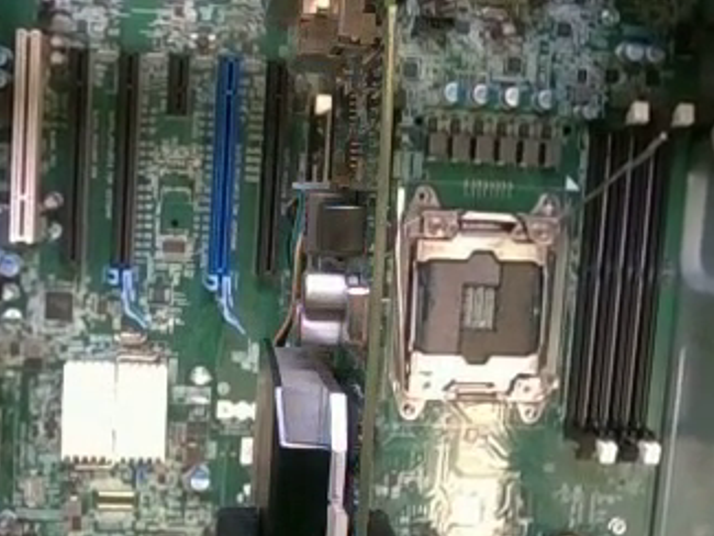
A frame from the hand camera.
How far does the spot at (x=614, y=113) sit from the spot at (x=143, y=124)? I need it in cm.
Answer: 20.3
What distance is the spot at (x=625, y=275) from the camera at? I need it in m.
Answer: 0.402
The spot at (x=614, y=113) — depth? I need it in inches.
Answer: 15.5
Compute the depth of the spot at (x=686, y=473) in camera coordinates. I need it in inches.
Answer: 15.7
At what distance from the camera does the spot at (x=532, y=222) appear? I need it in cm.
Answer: 38.8
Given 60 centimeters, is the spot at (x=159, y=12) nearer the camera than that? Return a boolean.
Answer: True
